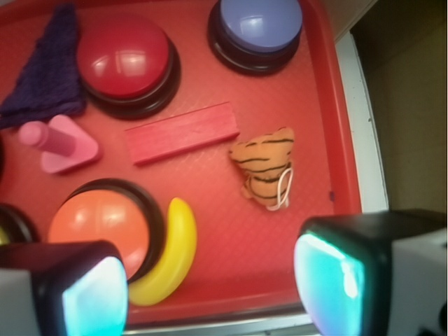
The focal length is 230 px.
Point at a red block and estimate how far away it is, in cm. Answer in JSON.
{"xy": [181, 131], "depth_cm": 18.8}
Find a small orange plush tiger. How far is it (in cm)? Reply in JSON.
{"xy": [264, 168], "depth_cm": 16.9}
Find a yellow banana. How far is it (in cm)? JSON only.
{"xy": [171, 253], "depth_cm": 17.3}
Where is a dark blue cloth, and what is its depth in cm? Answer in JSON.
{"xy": [45, 71], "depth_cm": 18.3}
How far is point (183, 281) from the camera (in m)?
0.19
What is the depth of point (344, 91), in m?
0.21
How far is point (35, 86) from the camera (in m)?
0.18
